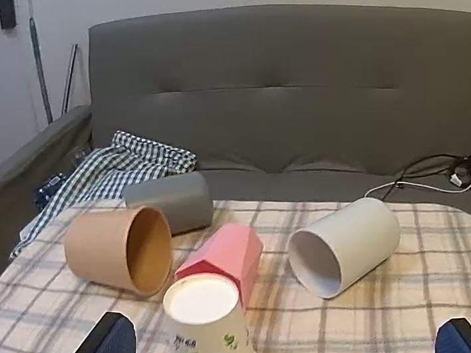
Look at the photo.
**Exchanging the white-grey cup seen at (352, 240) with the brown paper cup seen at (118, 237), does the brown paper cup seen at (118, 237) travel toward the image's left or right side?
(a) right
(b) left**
(a) right

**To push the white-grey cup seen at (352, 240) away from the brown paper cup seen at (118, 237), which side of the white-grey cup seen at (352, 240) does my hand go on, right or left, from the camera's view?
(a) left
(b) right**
(a) left

